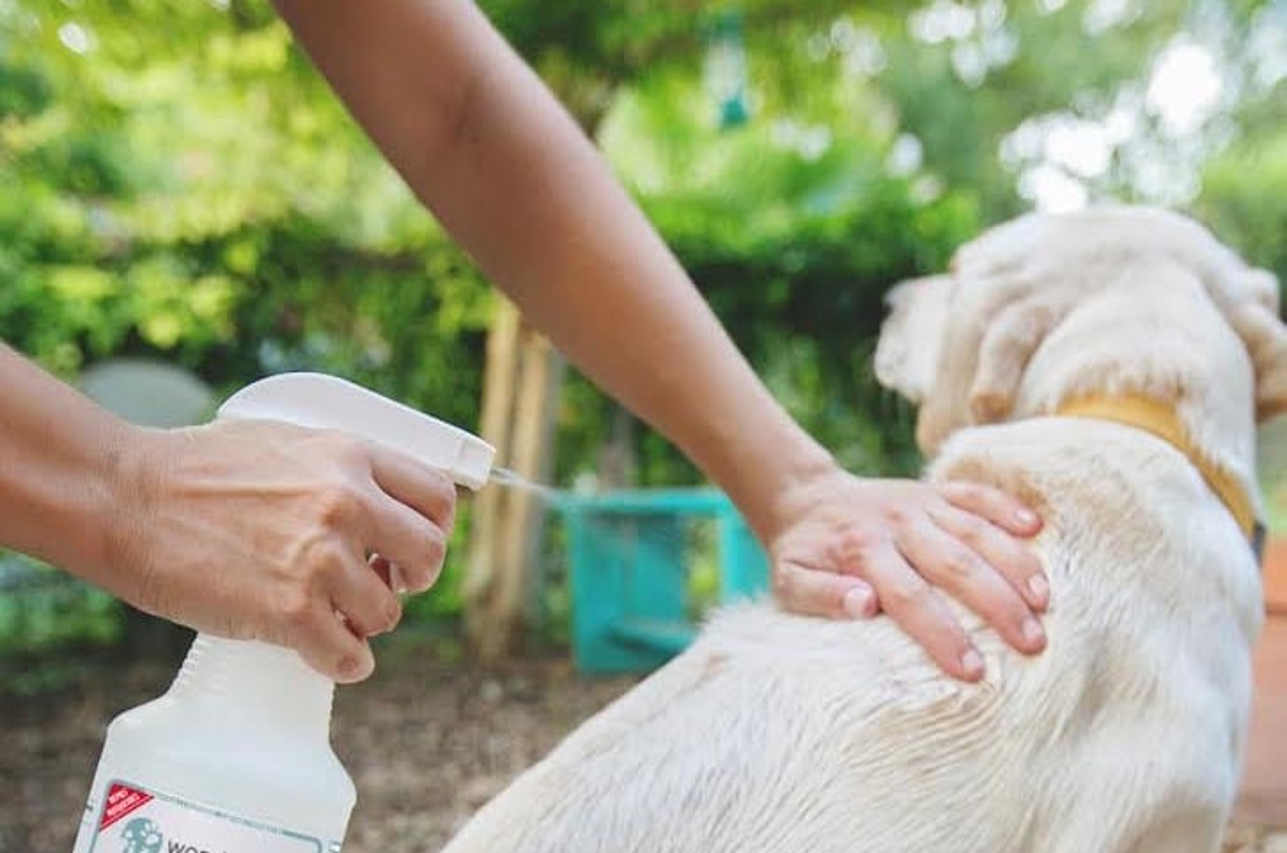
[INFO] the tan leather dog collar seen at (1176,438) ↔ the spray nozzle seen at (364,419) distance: 50.0 cm.
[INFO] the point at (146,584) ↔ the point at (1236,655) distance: 59.4 cm.
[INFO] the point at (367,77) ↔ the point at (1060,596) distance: 46.3 cm.
